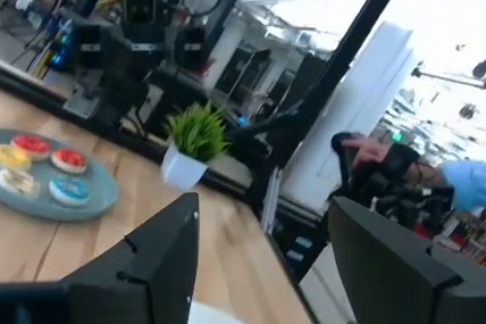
Question: Given a 0.02 m finger opening, is the donut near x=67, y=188 narrow enough? Reply YES or NO.
Answer: NO

Question: Going from the teal plate near x=42, y=206 to the donut near x=67, y=188, what are the camera-frame left/right, up/down and forward/back distances?
Answer: right 0.006 m, then up 0.014 m, then forward 0.044 m

